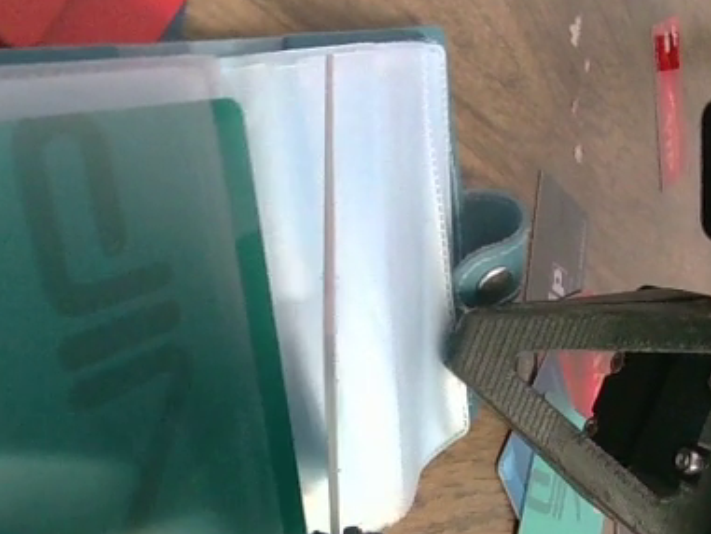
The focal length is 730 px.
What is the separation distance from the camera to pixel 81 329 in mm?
84

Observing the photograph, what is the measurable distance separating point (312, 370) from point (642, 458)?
0.342ft

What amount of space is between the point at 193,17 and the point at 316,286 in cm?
5.0

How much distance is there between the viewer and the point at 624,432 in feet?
0.646

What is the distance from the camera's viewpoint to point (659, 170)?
39.0 cm

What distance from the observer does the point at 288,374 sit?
124mm

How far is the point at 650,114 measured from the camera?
37.3cm

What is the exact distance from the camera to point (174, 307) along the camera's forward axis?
0.317 ft

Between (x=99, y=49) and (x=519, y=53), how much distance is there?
0.169 meters

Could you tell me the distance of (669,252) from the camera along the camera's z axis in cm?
41.0

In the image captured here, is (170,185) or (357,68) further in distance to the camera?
(357,68)

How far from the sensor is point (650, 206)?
1.237 ft

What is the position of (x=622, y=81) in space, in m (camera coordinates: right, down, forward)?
(0.118, -0.082, 0.331)

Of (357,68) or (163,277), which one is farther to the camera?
(357,68)

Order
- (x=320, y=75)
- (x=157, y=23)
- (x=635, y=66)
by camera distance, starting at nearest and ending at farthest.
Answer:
(x=157, y=23)
(x=320, y=75)
(x=635, y=66)

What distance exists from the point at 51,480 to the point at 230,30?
84 millimetres

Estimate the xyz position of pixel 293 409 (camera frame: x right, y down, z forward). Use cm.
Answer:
(-1.1, 2.5, 12.5)

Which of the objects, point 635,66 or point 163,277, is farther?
point 635,66

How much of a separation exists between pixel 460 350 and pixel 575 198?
0.444 ft

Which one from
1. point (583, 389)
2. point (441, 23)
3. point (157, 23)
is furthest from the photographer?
point (583, 389)

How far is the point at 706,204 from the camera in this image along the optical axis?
210 millimetres

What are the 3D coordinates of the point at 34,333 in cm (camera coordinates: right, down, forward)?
(-3.6, 0.7, 7.9)

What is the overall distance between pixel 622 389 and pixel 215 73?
0.470ft
